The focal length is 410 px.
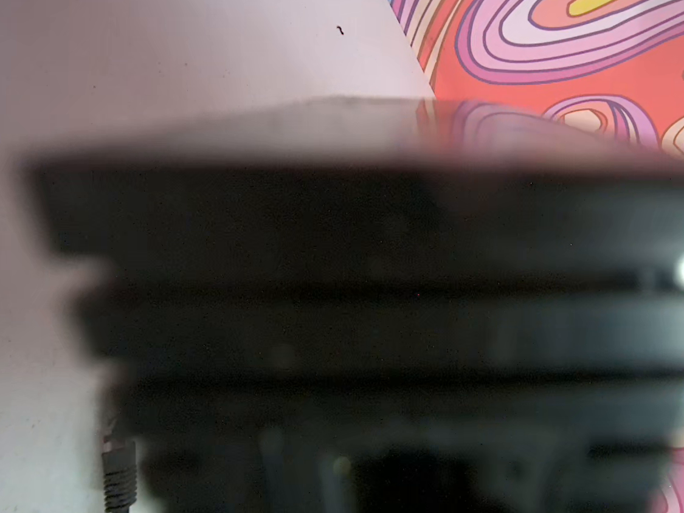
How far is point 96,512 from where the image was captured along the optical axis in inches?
7.02

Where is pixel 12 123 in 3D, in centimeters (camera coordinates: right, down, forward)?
(-11.6, -4.4, 17.1)

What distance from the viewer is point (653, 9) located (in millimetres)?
432

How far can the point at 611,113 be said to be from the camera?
1.858ft

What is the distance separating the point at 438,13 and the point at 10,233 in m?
0.48

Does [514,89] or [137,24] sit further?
[514,89]

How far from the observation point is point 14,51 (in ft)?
0.57

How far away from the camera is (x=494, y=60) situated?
0.53m

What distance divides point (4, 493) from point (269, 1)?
11.02 inches

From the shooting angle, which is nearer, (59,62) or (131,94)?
(59,62)

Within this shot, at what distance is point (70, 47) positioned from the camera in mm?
189

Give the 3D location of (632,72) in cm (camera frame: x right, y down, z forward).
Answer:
(39.0, -23.0, 50.4)

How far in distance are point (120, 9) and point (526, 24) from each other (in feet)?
1.48

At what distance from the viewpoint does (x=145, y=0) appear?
0.716 feet

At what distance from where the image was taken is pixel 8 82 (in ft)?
0.56

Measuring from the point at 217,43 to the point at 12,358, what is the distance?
0.584ft

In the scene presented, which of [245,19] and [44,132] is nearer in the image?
[44,132]
